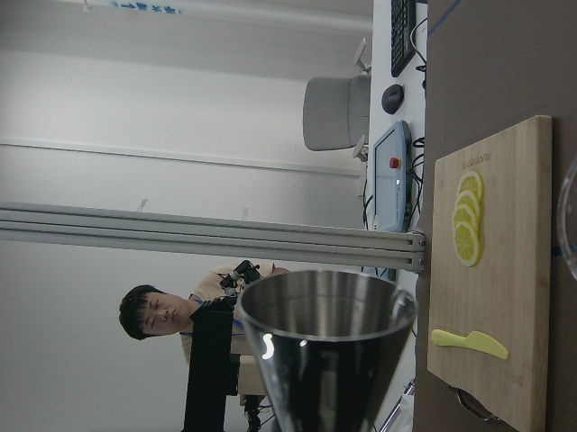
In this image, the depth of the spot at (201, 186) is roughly 2.64 meters.
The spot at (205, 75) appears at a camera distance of 2.73 meters.
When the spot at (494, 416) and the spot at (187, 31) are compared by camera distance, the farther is the spot at (187, 31).
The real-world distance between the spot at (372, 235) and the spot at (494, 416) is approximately 0.31 meters.
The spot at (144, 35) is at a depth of 2.71 meters.
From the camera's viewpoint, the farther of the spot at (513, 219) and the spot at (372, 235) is the spot at (372, 235).
